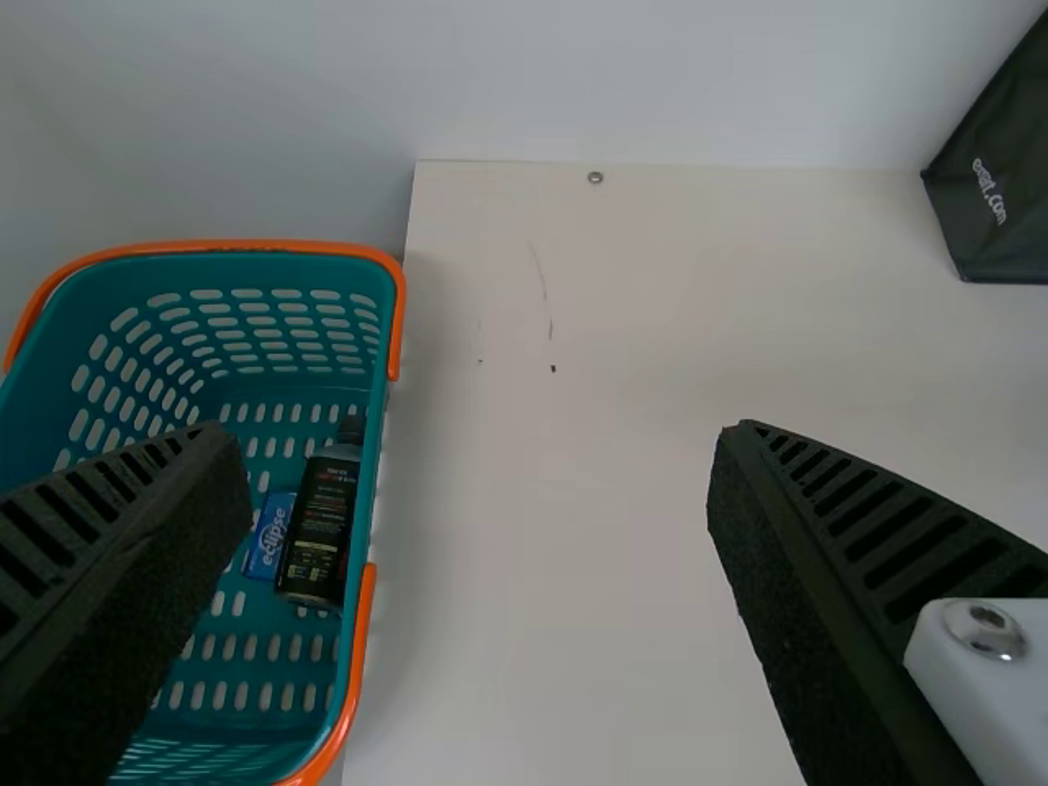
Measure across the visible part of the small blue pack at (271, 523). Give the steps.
Real size ≈ 7.3 cm
Opposite edges: (257, 578), (279, 494)
Apparent size = √((279 - 257)² + (578 - 494)²) = 87 px
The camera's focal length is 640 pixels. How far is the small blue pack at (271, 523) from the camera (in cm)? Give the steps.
Distance = focal length · real size / apparent size = 640 · 7.3 / 87 = 53.7 cm
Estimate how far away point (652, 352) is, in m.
0.51
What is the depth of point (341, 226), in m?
0.68
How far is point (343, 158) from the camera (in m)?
0.60
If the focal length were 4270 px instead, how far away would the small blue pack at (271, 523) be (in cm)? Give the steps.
Distance = focal length · real size / apparent size = 4270 · 7.3 / 87 = 358.3 cm
